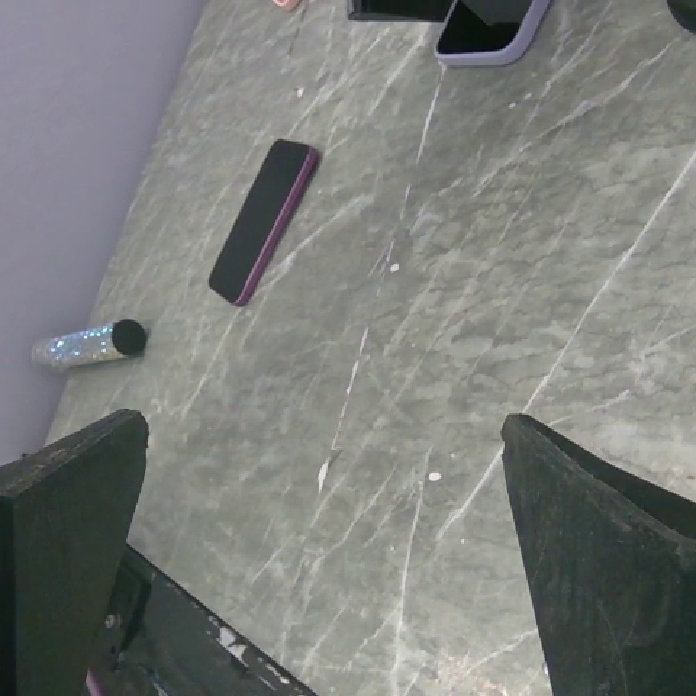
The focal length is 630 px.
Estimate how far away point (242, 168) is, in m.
0.614
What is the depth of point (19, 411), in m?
0.784
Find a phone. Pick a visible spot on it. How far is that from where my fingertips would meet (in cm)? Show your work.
Where the fingertips would meet: pixel (320, 424), depth: about 14.9 cm
Phone: pixel (293, 158), depth: about 52.4 cm
Forward = object depth - fingertip depth = 52.4 - 14.9 = 37.5 cm
Right of the fingertips: about -3.7 cm
Down from the fingertips: about -17.4 cm
Distance = sqrt(forward^2 + right^2 + down^2) = sqrt(37.5^2 + (-3.7)^2 + (-17.4)^2) = 41.5 cm
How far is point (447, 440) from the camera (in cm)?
33.8
